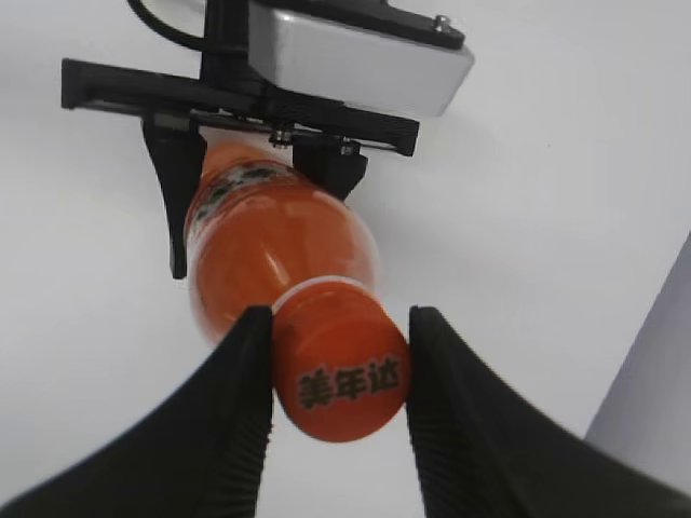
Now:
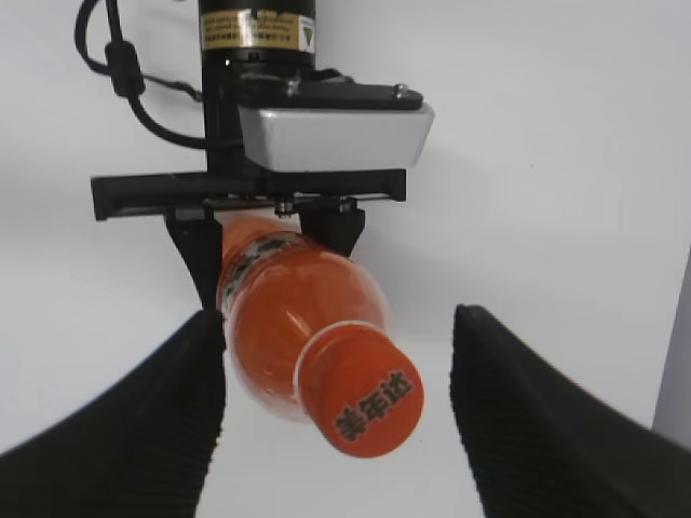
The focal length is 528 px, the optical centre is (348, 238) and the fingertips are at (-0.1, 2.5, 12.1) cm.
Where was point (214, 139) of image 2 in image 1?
[213, 41]
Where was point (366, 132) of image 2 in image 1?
[394, 63]
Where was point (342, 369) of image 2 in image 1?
[320, 331]
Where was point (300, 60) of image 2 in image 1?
out of view
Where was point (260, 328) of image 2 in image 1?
[230, 264]
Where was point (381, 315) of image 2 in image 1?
[373, 275]
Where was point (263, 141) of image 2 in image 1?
[273, 48]
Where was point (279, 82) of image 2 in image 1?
out of view
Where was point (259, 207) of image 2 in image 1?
[252, 131]
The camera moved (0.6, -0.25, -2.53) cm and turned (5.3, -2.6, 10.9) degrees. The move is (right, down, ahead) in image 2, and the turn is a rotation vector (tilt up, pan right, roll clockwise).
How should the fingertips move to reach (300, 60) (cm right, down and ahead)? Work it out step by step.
In image 1: out of view, so can't triangulate
Depth ≈ 24.7 cm
Right of the camera = (x - centre x) * depth / focal length = (300 - 348) * 24.7 / 528 = -2.2 cm
Down from the camera = (y - centre y) * depth / focal length = (60 - 238) * 24.7 / 528 = -8.3 cm
Offset = (right, down, depth) - fingertips = (-2.2, -8.3, 24.7) - (-0.1, 2.5, 12.1) = (-2.1, -10.8, 12.6) cm
Would the fingertips close on that exact spot? no
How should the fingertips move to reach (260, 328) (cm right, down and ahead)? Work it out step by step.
In image 1: (230, 264)
Lens distortion: small
Without the rotation = (230, 264) rotated by (-5.3, 2.6, -10.9) degrees = (265, 332)
Shift in x = 265 - 260 = 5 px, too small to triangulate
Depth ≈ 16.9 cm
Right of the camera = (x - centre x) * depth / focal length = (260 - 348) * 16.9 / 528 = -2.8 cm
Down from the camera = (y - centre y) * depth / focal length = (328 - 238) * 16.9 / 528 = 2.9 cm
Offset = (right, down, depth) - fingertips = (-2.8, 2.9, 16.9) - (-0.1, 2.5, 12.1) = (-2.7, 0.4, 4.8) cm
Would the fingertips close on that exact spot? no
